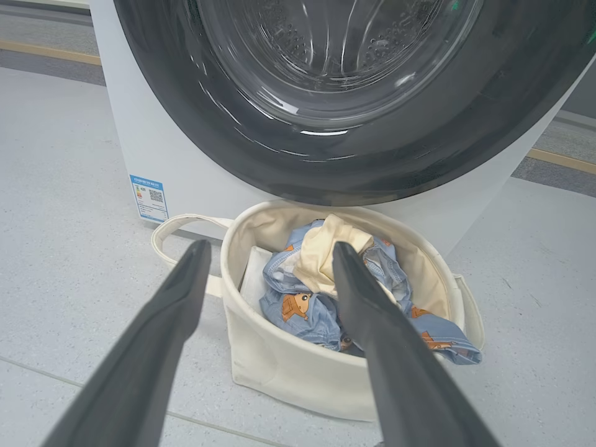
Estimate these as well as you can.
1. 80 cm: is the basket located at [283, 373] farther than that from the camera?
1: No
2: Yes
1
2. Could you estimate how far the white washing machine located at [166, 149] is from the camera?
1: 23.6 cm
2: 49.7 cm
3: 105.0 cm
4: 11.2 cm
2
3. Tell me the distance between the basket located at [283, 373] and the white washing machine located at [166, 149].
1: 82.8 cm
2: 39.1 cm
2
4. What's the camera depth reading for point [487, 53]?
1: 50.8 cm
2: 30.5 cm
2
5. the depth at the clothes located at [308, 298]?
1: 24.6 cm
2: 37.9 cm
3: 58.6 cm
2
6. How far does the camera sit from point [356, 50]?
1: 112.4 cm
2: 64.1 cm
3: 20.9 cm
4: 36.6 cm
4
